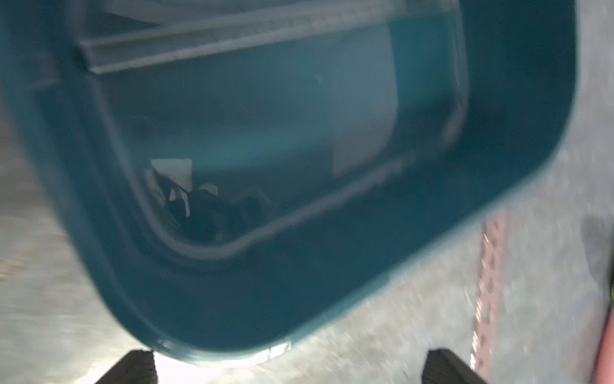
please estimate depth for pixel (315, 79)
17.4 cm.
Say the depth of pixel (494, 337).
30.3 cm.
At what distance from the camera does pixel (588, 71) appear?
32.1 cm.
